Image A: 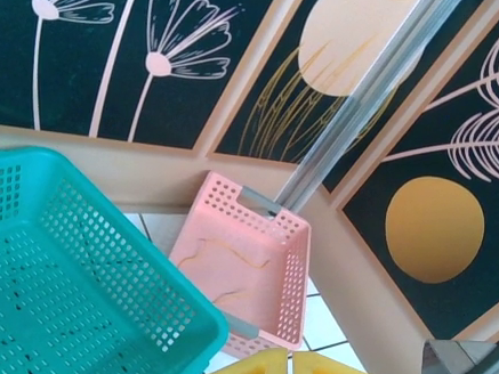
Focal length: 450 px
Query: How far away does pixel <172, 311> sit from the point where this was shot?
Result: Somewhere near 55.7 cm.
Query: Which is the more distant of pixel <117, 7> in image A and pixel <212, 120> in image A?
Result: Pixel <212, 120> in image A lies farther out.
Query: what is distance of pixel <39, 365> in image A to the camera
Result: 50.0 cm from the camera.
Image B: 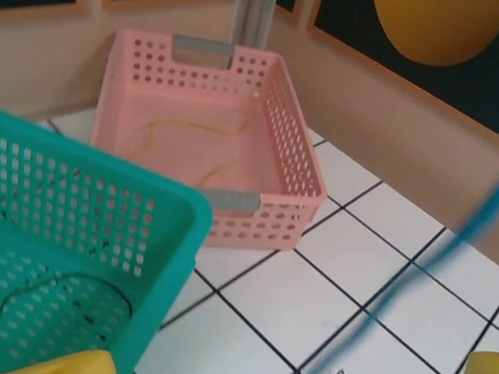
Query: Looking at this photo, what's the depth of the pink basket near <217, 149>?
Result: It's about 55.8 cm away.
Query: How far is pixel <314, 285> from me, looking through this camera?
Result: Close to 43.4 cm.
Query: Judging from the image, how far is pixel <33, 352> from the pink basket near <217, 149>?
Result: ~30.3 cm
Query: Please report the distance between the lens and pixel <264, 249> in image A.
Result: Depth: 83.2 cm.
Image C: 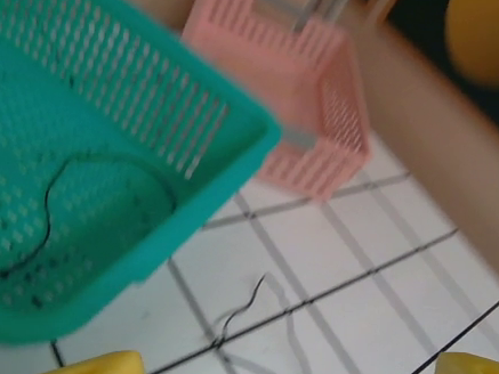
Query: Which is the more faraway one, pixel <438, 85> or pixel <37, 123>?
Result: Pixel <438, 85> lies farther out.
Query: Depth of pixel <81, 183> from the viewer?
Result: Its depth is about 37.7 cm.
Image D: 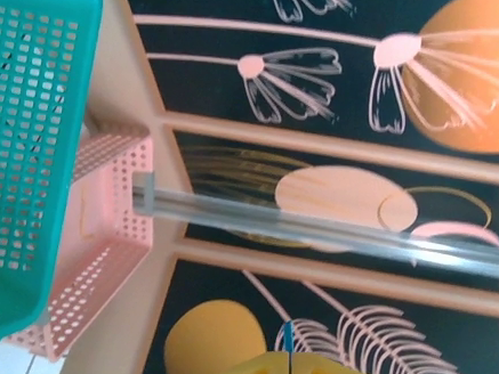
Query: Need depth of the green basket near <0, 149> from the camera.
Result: I'd estimate 45.8 cm.
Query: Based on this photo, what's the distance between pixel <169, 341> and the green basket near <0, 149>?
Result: It's about 46.9 cm.
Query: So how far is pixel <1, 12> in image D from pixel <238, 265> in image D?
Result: My estimate is 55.2 cm.
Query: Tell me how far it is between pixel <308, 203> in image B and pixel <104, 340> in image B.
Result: 20.0 cm
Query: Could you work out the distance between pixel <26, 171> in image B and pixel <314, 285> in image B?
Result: That's roughly 27.1 cm.
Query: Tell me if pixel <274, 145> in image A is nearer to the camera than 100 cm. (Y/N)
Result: Y
